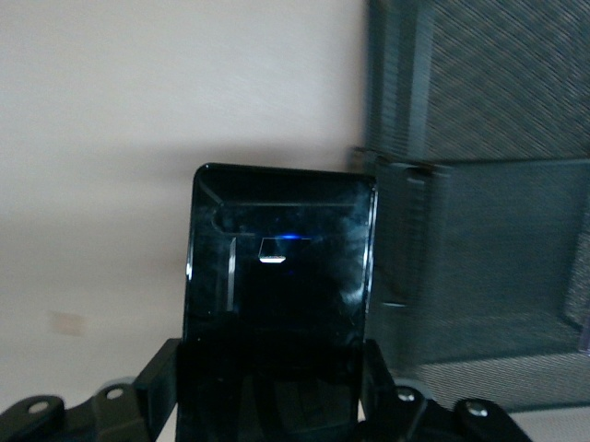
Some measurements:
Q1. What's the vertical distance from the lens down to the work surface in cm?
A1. 32.8

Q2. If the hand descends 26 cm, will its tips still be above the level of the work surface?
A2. No

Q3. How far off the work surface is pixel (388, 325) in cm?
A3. 11.5

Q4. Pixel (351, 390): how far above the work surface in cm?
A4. 21.0

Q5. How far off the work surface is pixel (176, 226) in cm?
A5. 0.0

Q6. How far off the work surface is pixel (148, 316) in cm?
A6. 0.0

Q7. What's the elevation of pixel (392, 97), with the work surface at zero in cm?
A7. 9.1

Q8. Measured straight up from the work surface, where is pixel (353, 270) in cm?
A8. 19.8

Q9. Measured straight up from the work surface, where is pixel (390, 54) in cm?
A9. 8.6

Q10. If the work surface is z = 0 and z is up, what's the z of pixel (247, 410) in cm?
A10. 20.8

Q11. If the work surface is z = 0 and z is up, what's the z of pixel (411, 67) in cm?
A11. 10.8

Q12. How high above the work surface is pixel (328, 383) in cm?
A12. 20.9

